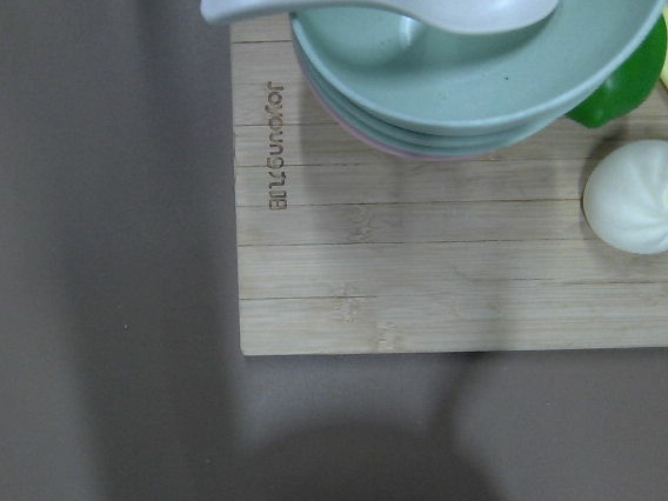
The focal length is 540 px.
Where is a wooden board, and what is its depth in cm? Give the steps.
Location: (376, 253)
Endpoints: (235, 186), (584, 180)
Apparent size = sqrt((584 - 235)**2 + (186 - 180)**2) = 349 px
True size ~ 19.8 cm
Distance = focal length * true size / apparent size = 540 * 19.8 / 349 = 30.6 cm
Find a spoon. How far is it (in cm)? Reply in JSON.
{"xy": [460, 5], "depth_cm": 23.2}
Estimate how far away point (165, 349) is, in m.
0.330
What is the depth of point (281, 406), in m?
0.331
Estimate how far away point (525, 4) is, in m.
0.232
